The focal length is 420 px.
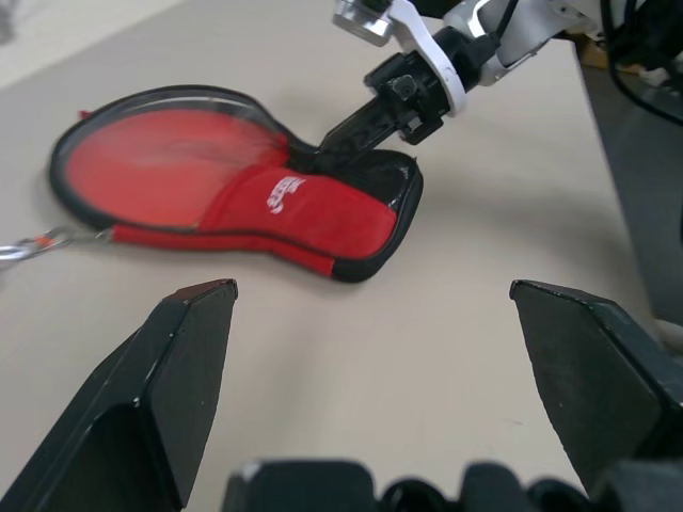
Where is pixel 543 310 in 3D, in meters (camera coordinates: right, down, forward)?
(0.043, 0.011, 0.089)

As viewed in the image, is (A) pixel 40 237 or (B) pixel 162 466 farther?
(A) pixel 40 237

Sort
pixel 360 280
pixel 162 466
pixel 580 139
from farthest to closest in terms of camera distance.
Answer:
pixel 580 139
pixel 360 280
pixel 162 466

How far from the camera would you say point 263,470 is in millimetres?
52

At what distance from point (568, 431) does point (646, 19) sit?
11.40 inches

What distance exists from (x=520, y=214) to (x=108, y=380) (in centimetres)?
33.2

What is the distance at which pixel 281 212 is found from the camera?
276 mm

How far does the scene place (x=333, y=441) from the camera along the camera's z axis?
0.199 metres

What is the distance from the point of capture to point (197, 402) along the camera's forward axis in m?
0.074

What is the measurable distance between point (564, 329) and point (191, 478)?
73mm

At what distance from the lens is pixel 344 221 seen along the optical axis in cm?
27.3

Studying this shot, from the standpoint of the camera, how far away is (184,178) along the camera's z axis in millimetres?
309

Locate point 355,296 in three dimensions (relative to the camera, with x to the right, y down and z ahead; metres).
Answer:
(0.009, 0.024, 0.264)

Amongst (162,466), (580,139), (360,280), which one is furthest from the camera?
(580,139)

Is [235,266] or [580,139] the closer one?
[235,266]

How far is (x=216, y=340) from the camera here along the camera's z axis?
0.283 ft

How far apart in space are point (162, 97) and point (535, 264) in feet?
1.104

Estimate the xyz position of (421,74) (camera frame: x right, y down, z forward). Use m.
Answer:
(0.052, -0.121, 0.275)

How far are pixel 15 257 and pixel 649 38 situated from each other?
413mm

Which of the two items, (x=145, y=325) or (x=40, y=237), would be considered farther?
(x=40, y=237)

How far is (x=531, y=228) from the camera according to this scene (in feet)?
1.072

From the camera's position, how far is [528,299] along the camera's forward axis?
9.6 centimetres

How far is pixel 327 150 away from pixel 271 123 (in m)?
0.078
